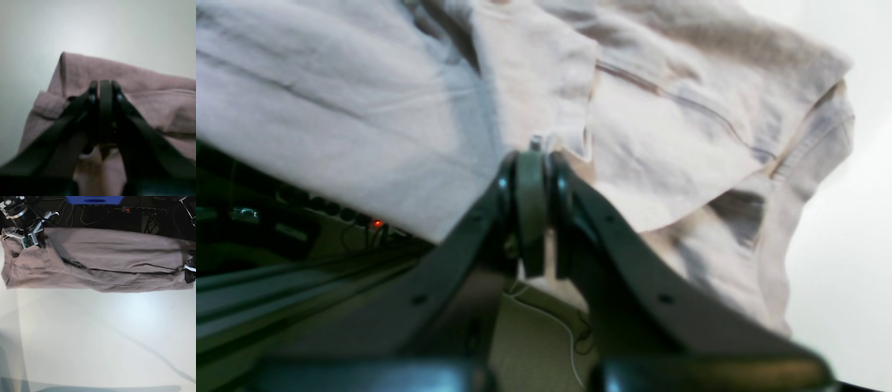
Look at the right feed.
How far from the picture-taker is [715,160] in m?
0.174

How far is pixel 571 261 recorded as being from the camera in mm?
99

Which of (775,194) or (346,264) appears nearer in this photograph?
(775,194)

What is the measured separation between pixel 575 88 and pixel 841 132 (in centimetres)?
17.5

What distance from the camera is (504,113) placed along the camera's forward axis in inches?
5.78

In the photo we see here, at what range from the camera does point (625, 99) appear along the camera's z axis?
167 mm

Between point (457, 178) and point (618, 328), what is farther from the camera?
point (457, 178)

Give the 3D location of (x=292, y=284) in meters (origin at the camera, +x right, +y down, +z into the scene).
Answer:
(-0.194, 0.068, 0.227)

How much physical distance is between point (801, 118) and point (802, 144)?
0.017 m

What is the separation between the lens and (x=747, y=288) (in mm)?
168

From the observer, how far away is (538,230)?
9.4 cm

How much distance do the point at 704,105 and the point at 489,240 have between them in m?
0.162

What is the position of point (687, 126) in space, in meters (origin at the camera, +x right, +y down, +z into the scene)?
(0.085, -0.042, 0.179)

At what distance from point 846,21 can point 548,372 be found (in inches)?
39.40

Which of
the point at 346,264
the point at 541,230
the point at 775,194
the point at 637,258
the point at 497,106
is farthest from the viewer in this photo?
the point at 346,264

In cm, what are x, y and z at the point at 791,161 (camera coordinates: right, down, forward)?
(15.7, -2.2, 18.9)

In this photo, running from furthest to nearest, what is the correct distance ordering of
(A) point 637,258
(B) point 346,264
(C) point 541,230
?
1. (B) point 346,264
2. (C) point 541,230
3. (A) point 637,258

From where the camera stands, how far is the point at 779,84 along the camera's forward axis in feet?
0.607

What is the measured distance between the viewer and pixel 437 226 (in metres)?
0.166

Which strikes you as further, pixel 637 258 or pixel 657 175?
pixel 657 175

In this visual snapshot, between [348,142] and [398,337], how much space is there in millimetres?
154

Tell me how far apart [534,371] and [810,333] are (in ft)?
2.890

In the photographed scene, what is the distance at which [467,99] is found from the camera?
0.568 feet
